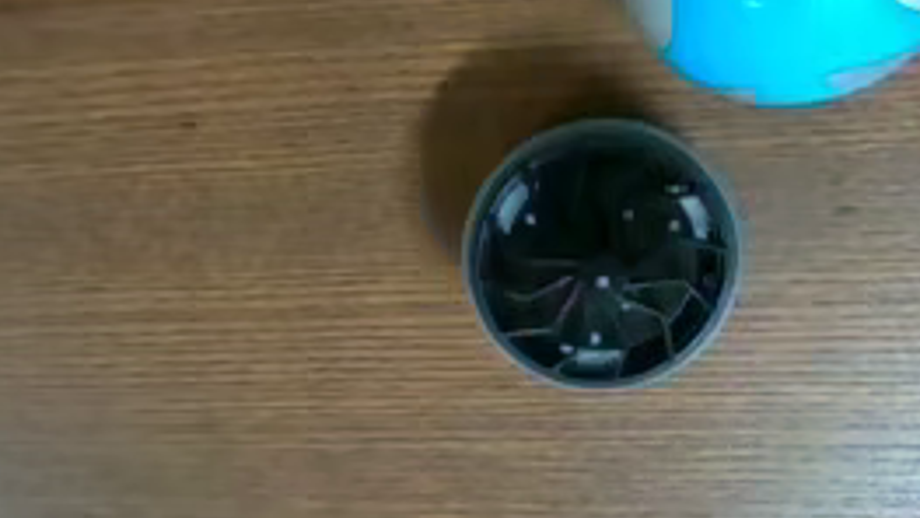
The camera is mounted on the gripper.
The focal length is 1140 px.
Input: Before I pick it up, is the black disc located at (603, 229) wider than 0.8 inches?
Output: Yes.
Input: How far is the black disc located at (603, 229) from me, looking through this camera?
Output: About 21 centimetres.
